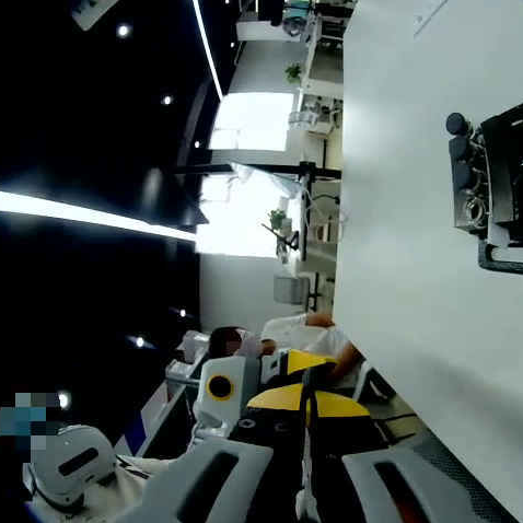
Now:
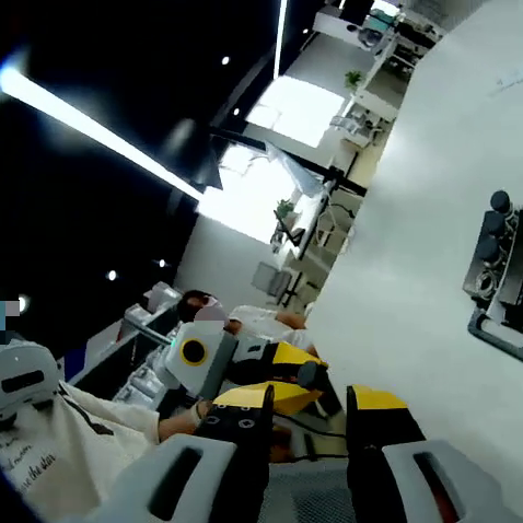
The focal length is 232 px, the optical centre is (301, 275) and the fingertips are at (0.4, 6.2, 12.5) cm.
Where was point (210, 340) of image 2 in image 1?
[232, 370]
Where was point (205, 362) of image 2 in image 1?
[234, 393]
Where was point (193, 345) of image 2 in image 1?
[217, 380]
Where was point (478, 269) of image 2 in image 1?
[461, 200]
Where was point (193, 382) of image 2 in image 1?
[230, 416]
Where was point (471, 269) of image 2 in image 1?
[455, 204]
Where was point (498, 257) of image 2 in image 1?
[476, 180]
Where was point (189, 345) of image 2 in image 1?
[214, 381]
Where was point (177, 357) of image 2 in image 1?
[207, 396]
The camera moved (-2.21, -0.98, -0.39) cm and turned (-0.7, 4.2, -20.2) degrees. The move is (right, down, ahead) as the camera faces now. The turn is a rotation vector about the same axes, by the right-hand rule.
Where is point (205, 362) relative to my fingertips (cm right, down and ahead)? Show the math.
Match in image 1: (234, 393)
Lens distortion: too large to triangulate
Estimated depth: about 19.7 cm
Right of the camera: about -9.2 cm
Down from the camera: about 8.3 cm
Offset = (right, down, depth) - fingertips = (-9.2, 8.3, 19.7) - (0.4, 6.2, 12.5) = (-9.6, 2.1, 7.2) cm
Between the fingers? no
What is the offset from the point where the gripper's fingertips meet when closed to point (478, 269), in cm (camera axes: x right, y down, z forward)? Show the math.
Match in image 1: (461, 200)
Lens distortion: too large to triangulate
Estimated depth: about 16.0 cm
Right of the camera: about 15.5 cm
Down from the camera: about -0.5 cm
Offset = (right, down, depth) - fingertips = (15.5, -0.5, 16.0) - (0.4, 6.2, 12.5) = (15.1, -6.7, 3.5) cm
Between the fingers? no
